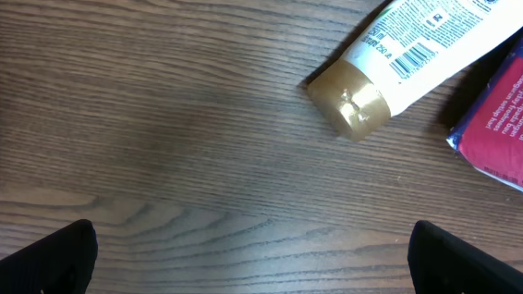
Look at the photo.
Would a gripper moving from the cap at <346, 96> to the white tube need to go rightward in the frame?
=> Yes
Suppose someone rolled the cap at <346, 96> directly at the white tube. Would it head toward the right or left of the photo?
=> Right
